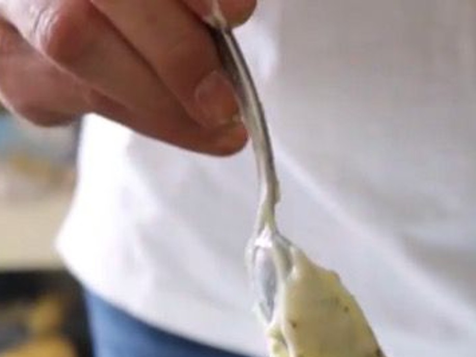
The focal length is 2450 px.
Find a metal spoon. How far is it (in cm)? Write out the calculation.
Position in the image: (266, 231)
Endpoints: (229, 29), (270, 319)
Apparent span = sqrt((270 - 229)**2 + (319 - 29)**2) = 293 px
Actual span ~ 9.3 cm
Distance from the camera = focal length * actual span / apparent span = 2450 * 9.3 / 293 = 77.8 cm
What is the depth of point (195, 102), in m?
0.778
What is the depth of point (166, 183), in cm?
98.9
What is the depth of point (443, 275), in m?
0.963
